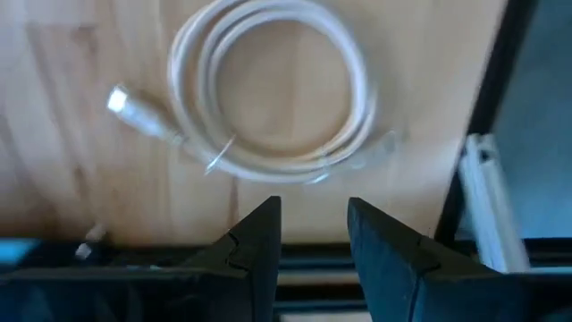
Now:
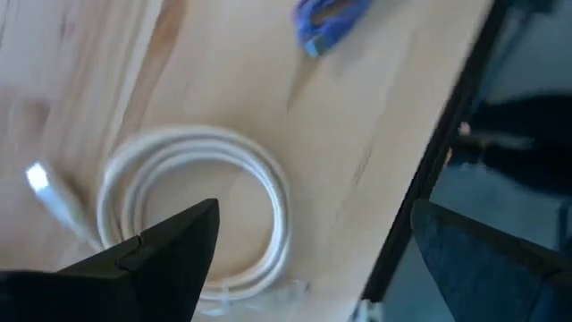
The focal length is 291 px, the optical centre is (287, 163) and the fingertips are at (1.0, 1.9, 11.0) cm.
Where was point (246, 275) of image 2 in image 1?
[338, 138]
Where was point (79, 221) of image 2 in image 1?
[168, 130]
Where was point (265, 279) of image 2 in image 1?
[360, 135]
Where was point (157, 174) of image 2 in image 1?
[218, 57]
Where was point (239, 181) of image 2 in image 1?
[301, 40]
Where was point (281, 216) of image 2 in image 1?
[359, 63]
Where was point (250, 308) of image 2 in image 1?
[351, 167]
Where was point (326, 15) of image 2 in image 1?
out of view
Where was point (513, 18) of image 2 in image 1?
out of view
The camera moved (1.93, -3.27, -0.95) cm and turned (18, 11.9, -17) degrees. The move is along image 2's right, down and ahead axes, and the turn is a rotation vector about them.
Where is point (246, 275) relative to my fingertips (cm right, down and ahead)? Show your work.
Same point in image 1: (338, 138)
Lens distortion: small
Without the rotation = (338, 138) rotated by (-18, -11.9, 17) degrees = (269, 237)
Disparity in y = 237 - 275 = -38 px
Pixels from centre = 237 - 163 = 74 px
Depth = (focal length * move down - pixels from centre * move ahead) / disparity = (291 * (-3.27) - 74 * (-0.95)) / (-38) = (-951.57 - (-70.3)) / (-38) = -881.27 / (-38) = 23.2 cm
Right of the camera = (x - centre x) * depth / focal length = (246 - 287) * 23.2 / 291 = -3.3 cm
Down from the camera = (y - centre y) * depth / focal length = (275 - 163) * 23.2 / 291 = 8.9 cm
Offset = (right, down, depth) - fingertips = (-3.3, 8.9, 23.2) - (1.0, 1.9, 11.0) = (-4.3, 7.0, 12.2) cm
Between the fingers? no
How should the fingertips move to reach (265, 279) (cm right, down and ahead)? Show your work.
Same point in image 1: (360, 135)
Lens distortion: small
Without the rotation = (360, 135) rotated by (-18, -11.9, 17) degrees = (291, 240)
Disparity in y = 240 - 279 = -39 px
Pixels from centre = 240 - 163 = 77 px
Depth = (focal length * move down - pixels from centre * move ahead) / disparity = (291 * (-3.27) - 77 * (-0.95)) / (-39) = (-951.57 - (-73.15)) / (-39) = -878.42 / (-39) = 22.5 cm
Right of the camera = (x - centre x) * depth / focal length = (265 - 287) * 22.5 / 291 = -1.7 cm
Down from the camera = (y - centre y) * depth / focal length = (279 - 163) * 22.5 / 291 = 9.0 cm
Offset = (right, down, depth) - fingertips = (-1.7, 9.0, 22.5) - (1.0, 1.9, 11.0) = (-2.7, 7.1, 11.5) cm
Between the fingers? no
